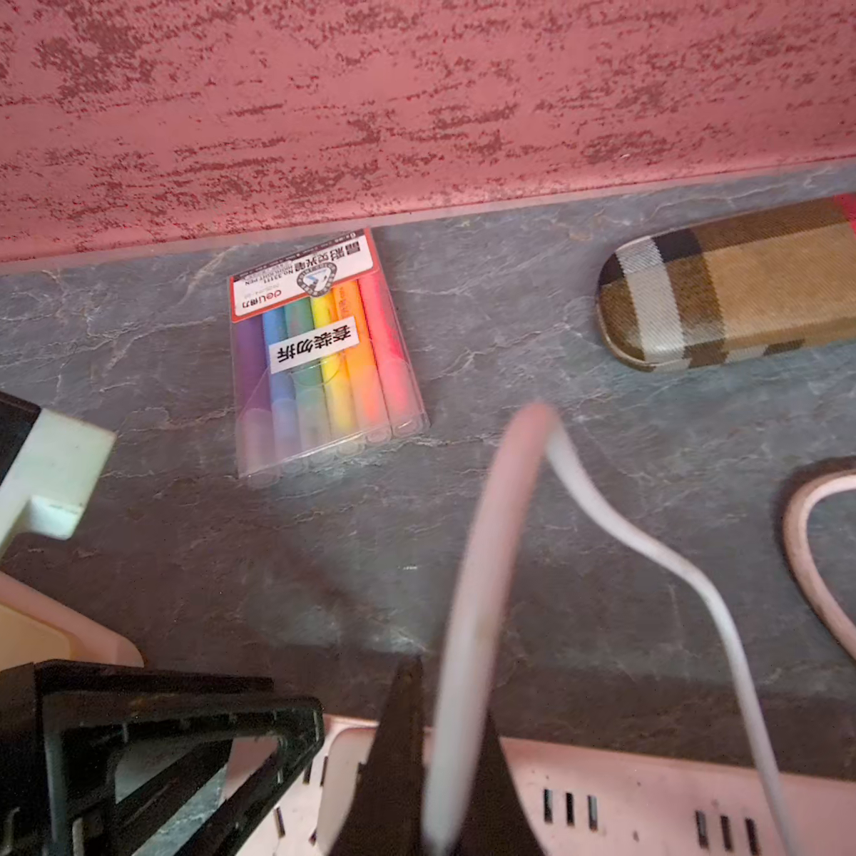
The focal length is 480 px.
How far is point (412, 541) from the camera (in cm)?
21.9
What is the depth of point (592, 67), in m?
0.264
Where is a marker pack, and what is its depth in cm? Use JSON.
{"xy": [324, 354], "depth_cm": 26.0}
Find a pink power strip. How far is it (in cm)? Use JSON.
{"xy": [710, 808], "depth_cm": 13.8}
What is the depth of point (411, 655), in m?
0.197
